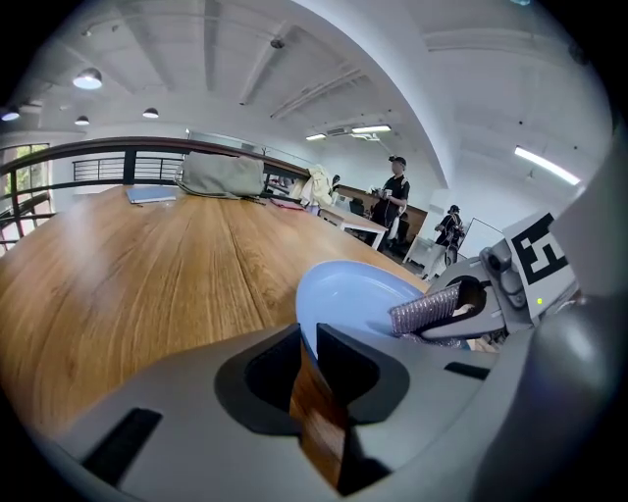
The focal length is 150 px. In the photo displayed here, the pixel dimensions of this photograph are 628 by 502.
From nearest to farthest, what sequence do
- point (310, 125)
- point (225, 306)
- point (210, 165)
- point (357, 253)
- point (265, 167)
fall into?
point (225, 306)
point (357, 253)
point (210, 165)
point (265, 167)
point (310, 125)

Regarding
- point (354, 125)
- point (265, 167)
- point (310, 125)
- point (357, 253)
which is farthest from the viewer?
point (310, 125)

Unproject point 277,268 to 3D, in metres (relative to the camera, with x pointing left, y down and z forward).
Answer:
(0.055, 0.027, 0.227)

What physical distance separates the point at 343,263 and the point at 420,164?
483.7cm

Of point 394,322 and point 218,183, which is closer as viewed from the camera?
point 394,322

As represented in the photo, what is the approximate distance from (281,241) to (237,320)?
0.216m

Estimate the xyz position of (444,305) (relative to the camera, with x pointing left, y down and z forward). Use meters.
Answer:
(-0.146, 0.060, 0.126)

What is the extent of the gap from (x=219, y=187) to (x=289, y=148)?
5913mm

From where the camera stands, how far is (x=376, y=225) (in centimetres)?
154.8

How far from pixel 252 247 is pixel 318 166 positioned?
0.950m

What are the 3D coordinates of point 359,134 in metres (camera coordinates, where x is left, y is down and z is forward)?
(-1.375, -3.386, 3.516)

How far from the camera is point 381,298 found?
214 millimetres

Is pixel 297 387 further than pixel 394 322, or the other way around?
pixel 394 322

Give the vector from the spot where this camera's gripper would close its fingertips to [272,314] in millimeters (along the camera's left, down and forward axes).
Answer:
(50, 13, 37)

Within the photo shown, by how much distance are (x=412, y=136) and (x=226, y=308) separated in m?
4.705

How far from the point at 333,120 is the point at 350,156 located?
1.382 meters

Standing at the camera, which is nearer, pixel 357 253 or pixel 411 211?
pixel 357 253

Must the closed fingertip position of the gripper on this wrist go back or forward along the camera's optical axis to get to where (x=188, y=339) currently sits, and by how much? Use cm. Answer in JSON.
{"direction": "back", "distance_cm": 2.1}

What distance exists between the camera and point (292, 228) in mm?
436

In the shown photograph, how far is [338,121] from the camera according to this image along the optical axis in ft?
11.983

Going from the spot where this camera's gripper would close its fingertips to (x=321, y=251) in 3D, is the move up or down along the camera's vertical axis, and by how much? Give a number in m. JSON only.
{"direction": "up", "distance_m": 0.053}

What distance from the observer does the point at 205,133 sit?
3.515 m

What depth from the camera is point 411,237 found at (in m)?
3.501

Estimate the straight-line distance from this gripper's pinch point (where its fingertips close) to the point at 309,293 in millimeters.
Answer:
62

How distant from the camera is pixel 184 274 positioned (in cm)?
14.7

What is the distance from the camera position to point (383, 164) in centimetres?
393.2

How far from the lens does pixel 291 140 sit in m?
4.904
